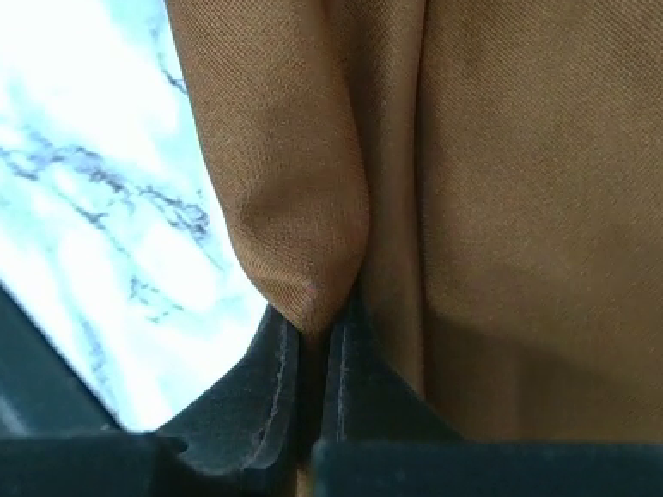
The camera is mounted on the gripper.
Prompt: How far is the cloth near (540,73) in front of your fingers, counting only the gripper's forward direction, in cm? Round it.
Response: Only counting the approach direction, the cloth is forward of the fingertip plane by 1 cm.

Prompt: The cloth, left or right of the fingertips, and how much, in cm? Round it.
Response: With respect to the gripper tips, the lateral displacement of the cloth is 4 cm to the right.

